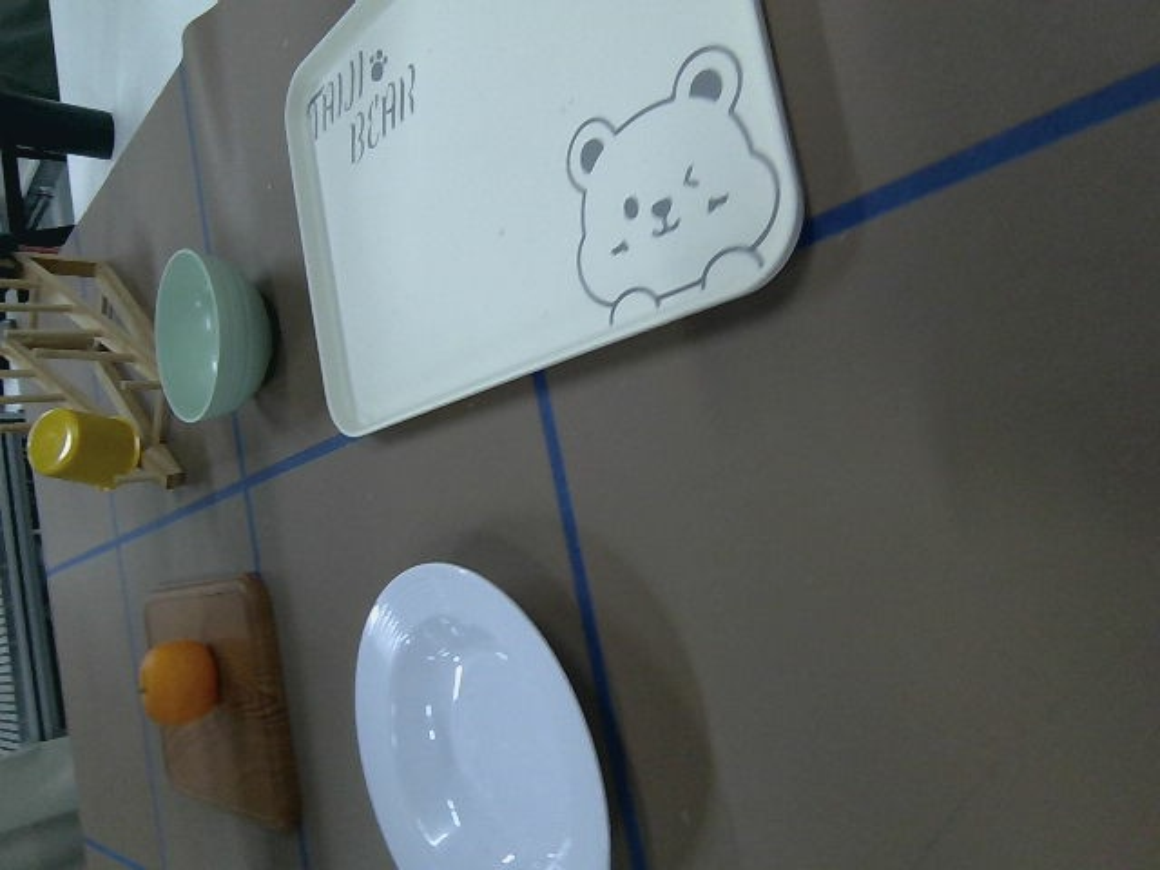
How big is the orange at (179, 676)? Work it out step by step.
True size: about 7.1 cm
Opposite edges: (179, 640), (179, 724)
Size in the image = 724 - 640 = 84 px
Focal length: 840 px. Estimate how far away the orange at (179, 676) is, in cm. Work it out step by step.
Distance = focal length * true size / size in the image = 840 * 7.1 / 84 = 71.0 cm
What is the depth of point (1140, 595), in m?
0.253
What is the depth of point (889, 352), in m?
0.304
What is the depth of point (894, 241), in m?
0.300
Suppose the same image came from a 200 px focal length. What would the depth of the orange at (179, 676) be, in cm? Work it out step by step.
Distance = focal length * true size / size in the image = 200 * 7.1 / 84 = 16.9 cm
